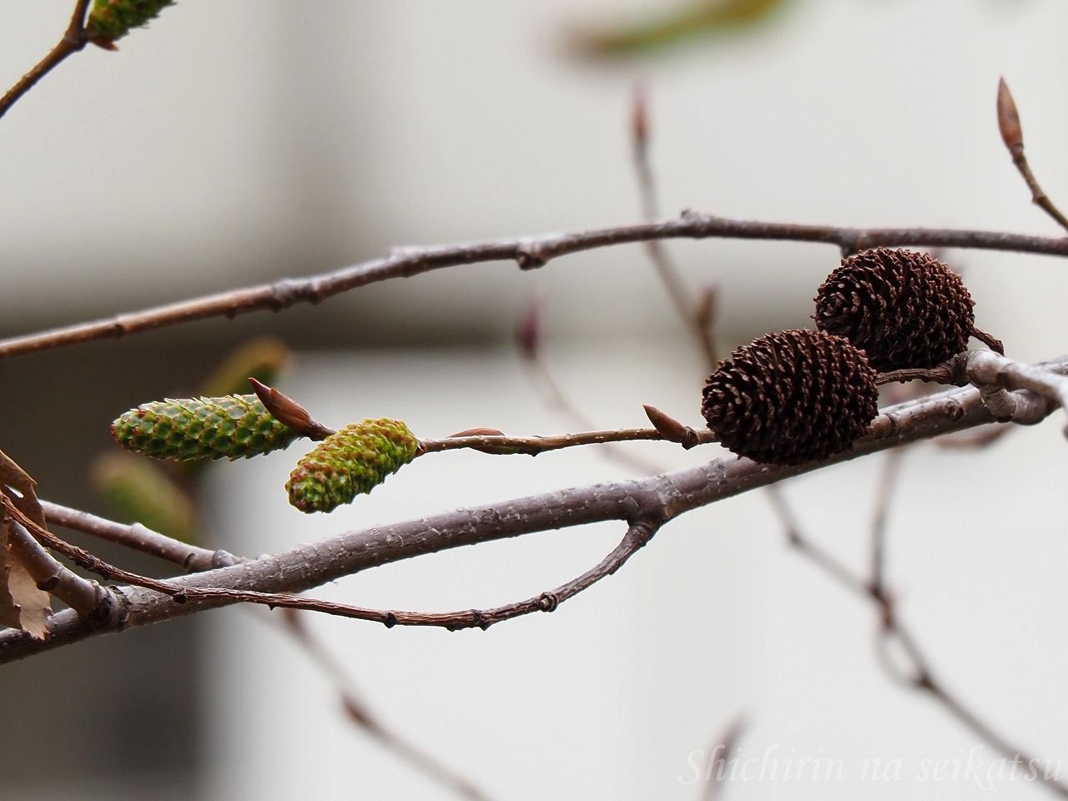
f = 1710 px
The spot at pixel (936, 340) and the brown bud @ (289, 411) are 3.0 inches apart.
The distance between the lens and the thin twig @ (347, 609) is 7.5 inches.
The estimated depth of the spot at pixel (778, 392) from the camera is 7.3 inches.
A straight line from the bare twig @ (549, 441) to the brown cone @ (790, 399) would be 1.1 inches long.
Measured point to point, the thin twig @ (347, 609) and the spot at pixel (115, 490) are 4.5 inches apart.
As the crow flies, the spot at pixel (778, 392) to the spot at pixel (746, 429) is 0.2 inches.
